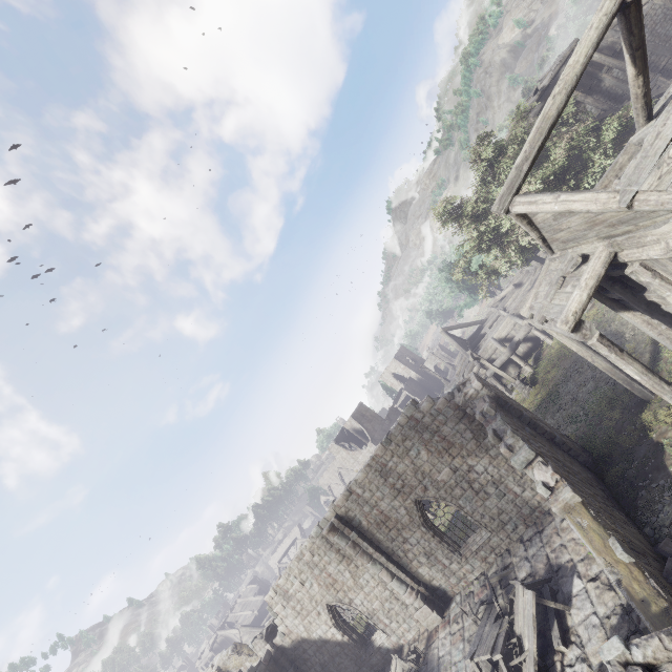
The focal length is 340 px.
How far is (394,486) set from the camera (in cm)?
1592

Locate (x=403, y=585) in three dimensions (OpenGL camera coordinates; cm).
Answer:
(323, -1191, -1605)

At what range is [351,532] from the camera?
16578 mm

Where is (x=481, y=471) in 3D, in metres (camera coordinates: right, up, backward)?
(6.31, -5.90, -14.58)

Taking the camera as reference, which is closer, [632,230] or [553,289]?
[632,230]

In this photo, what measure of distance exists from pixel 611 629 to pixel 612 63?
30.1 metres

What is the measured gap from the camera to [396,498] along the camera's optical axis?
15992 millimetres

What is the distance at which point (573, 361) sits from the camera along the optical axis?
19.6 m

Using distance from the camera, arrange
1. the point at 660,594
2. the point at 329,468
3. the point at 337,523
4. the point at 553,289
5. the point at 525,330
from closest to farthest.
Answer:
the point at 660,594 → the point at 553,289 → the point at 337,523 → the point at 525,330 → the point at 329,468

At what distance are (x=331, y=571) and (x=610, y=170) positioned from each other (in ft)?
70.7

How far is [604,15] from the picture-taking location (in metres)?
7.62

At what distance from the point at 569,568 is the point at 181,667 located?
108m

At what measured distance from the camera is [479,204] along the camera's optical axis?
64.2 ft

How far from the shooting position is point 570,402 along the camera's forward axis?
17953 millimetres

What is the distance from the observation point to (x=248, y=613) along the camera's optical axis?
49.9 metres

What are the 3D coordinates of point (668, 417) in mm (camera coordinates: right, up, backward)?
(11320, -2772, -11445)

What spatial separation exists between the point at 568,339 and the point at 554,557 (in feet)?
26.1

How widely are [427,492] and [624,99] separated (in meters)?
29.5

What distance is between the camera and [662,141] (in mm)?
5828

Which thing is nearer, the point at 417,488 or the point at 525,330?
the point at 417,488

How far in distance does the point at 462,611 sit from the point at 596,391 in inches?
468

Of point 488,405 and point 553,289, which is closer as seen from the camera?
point 553,289

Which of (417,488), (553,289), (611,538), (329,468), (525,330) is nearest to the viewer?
(611,538)
